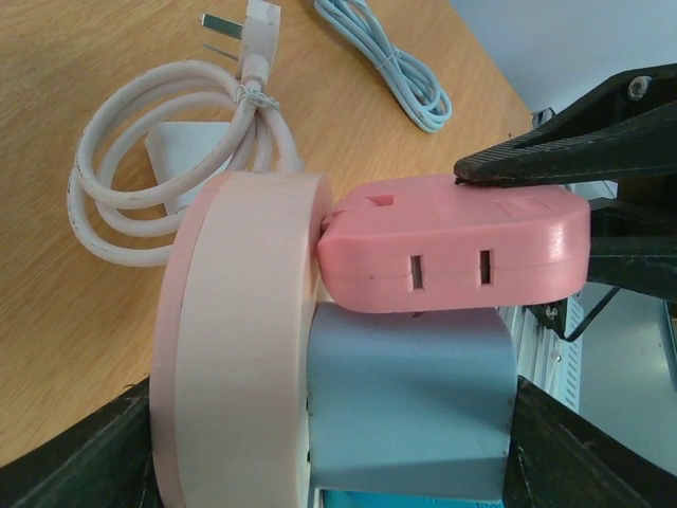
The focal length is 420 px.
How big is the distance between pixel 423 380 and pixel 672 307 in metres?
0.90

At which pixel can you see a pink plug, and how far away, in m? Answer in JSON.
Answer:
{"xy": [455, 249], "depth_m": 0.078}

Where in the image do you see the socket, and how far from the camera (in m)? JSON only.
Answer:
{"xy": [238, 339], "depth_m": 0.076}

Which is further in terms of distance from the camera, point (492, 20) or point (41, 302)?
point (492, 20)

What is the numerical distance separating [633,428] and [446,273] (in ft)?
2.03

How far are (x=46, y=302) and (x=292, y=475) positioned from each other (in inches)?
6.96

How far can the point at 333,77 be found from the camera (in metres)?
0.37

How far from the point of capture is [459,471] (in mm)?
85

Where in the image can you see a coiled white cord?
(138, 147)

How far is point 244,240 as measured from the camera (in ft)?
0.28

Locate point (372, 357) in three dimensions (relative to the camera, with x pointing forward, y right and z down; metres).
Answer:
(0.083, 0.008, 0.021)

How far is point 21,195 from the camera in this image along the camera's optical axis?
0.20 meters

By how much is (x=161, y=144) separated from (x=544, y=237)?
8.44 inches

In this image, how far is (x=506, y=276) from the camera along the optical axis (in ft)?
0.26

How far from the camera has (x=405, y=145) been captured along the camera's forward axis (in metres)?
0.41

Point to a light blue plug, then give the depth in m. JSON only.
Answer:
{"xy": [407, 397], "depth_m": 0.083}

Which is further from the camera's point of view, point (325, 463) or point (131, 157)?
point (131, 157)

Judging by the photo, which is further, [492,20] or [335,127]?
[492,20]

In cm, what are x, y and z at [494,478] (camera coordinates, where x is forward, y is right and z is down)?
(8.5, 3.3, 4.7)

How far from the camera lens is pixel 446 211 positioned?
0.299ft

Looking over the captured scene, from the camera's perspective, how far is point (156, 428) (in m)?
0.08
